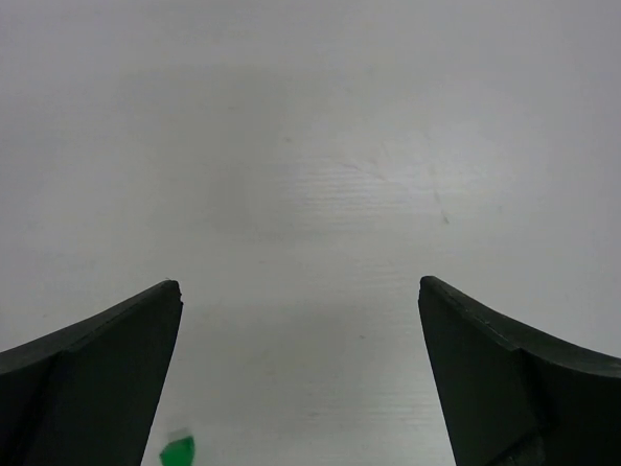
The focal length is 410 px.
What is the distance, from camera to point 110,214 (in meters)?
0.300

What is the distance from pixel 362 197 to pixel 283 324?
104mm

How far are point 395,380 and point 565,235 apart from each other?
15.5 centimetres

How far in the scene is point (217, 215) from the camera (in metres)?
0.296

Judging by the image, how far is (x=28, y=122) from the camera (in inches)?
12.04

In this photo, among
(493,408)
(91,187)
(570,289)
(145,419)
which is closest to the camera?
(493,408)

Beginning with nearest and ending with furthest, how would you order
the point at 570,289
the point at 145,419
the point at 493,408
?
the point at 493,408
the point at 145,419
the point at 570,289

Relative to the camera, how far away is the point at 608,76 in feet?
0.938

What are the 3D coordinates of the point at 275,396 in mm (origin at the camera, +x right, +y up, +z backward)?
(-25, -115, -289)

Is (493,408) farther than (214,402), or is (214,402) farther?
(214,402)

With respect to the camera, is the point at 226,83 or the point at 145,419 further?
the point at 226,83

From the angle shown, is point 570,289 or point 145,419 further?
point 570,289

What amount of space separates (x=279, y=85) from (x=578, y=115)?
212mm

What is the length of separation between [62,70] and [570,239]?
38.7cm

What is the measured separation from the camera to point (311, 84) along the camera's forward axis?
0.296 metres

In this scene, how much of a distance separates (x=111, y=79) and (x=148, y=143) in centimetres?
5.7

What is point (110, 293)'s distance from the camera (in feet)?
0.976

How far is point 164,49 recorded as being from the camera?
11.92 inches

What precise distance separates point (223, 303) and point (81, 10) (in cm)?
24.3

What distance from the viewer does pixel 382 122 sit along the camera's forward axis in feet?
0.959

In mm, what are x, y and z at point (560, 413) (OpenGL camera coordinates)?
(39, -28, -63)

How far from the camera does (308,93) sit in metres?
0.296

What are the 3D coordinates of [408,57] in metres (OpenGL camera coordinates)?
(0.070, 0.125, -0.293)
